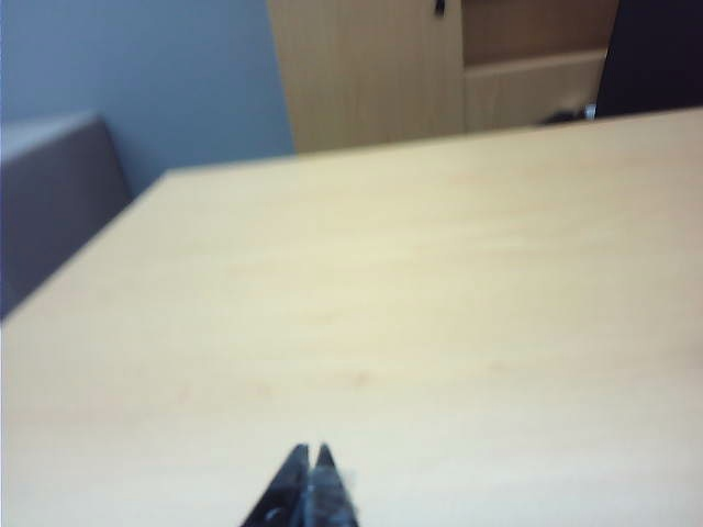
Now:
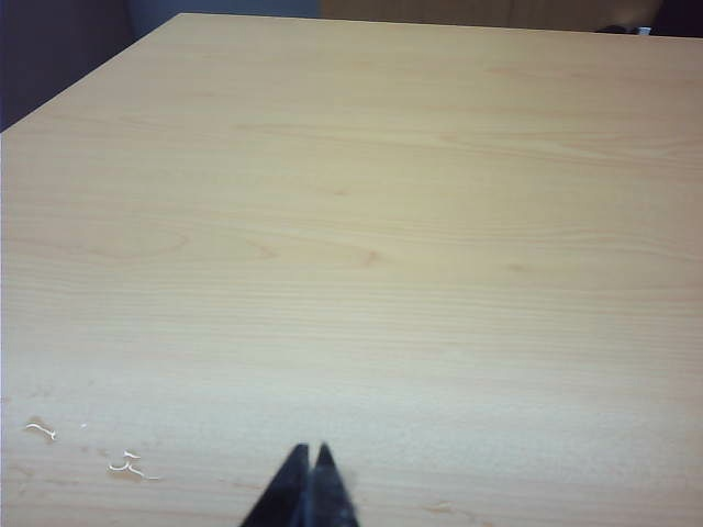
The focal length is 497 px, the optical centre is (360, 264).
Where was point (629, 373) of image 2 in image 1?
[618, 457]
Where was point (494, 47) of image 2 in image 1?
[454, 159]
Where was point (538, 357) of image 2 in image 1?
[529, 455]
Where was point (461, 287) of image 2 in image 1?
[449, 394]
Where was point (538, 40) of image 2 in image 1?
[493, 146]
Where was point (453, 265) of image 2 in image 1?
[438, 373]
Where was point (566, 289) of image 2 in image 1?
[547, 380]
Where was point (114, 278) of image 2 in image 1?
[124, 439]
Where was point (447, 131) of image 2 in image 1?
[420, 243]
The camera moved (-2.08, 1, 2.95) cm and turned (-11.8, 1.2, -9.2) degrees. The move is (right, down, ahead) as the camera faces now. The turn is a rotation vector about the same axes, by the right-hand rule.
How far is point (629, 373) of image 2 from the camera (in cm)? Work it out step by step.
Match in image 1: (618, 457)
Lens distortion: small
With the camera's turn undone = (618, 457) rotated by (11.8, -1.2, 9.2) degrees = (566, 380)
Shift in x = 566 − 629 = -63 px
Pixels from centre = 566 − 360 = 206 px
Depth = (focal length × move right − pixels from centre × move ahead) ÷ shift = (497 × (-2.08) − 206 × 2.95) ÷ (-63) = (-1033.76 − 607.7) ÷ (-63) = -1641.46 ÷ (-63) = 26.1 cm
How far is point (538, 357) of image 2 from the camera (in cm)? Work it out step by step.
Match in image 1: (529, 455)
Lens distortion: small
With the camera's turn undone = (529, 455) rotated by (11.8, -1.2, 9.2) degrees = (485, 366)
Shift in x = 485 − 538 = -53 px
Pixels from centre = 485 − 360 = 125 px
Depth = (focal length × move right − pixels from centre × move ahead) ÷ shift = (497 × (-2.08) − 125 × 2.95) ÷ (-53) = (-1033.76 − 368.75) ÷ (-53) = -1402.51 ÷ (-53) = 26.5 cm
